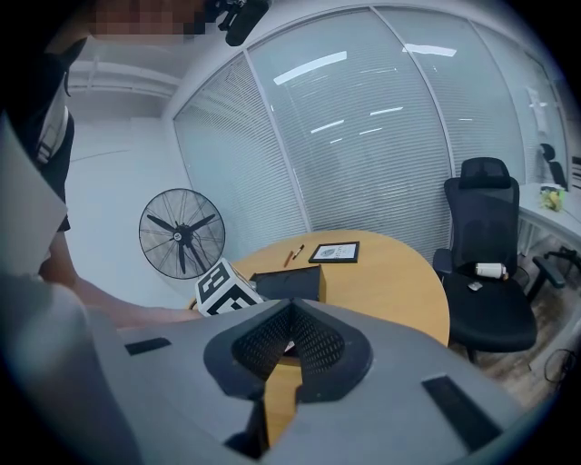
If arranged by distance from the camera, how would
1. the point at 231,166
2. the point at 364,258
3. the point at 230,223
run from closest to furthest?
the point at 364,258 → the point at 231,166 → the point at 230,223

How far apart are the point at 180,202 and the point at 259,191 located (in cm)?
66.8

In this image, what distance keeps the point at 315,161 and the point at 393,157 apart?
19.37 inches

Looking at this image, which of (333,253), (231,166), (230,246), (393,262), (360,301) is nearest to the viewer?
(360,301)

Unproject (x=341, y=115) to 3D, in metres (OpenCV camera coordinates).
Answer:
(0.303, -0.707, 0.663)

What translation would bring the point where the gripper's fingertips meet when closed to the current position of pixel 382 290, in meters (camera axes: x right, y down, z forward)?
(0.252, 0.106, 0.210)

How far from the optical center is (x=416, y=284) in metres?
0.279

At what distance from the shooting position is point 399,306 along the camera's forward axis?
25.0cm

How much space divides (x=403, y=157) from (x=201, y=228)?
1.590 meters

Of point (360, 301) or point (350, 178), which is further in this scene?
point (350, 178)

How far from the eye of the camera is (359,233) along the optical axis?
26.50 inches

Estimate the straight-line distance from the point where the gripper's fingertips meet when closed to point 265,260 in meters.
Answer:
0.670

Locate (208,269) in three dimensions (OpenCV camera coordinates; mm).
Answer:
(-793, 358, 1160)

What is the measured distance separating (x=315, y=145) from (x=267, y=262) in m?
0.771

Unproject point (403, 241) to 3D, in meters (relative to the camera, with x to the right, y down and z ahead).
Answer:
(0.790, 0.068, 0.816)

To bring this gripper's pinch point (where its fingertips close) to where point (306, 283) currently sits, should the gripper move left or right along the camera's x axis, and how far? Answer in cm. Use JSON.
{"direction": "right", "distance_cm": 4.6}

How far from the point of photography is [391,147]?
64.1 centimetres

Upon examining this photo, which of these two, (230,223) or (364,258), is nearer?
(364,258)

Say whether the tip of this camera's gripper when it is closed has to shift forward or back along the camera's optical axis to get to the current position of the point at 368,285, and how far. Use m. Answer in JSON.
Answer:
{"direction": "forward", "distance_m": 0.247}

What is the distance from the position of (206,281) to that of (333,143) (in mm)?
928

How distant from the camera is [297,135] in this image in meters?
0.794

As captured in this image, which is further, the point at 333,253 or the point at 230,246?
the point at 230,246

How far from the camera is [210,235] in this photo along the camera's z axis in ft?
3.605

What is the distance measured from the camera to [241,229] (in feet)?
3.971

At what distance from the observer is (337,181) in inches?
32.79

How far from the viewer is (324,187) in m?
0.875

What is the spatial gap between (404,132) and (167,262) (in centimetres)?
195.0
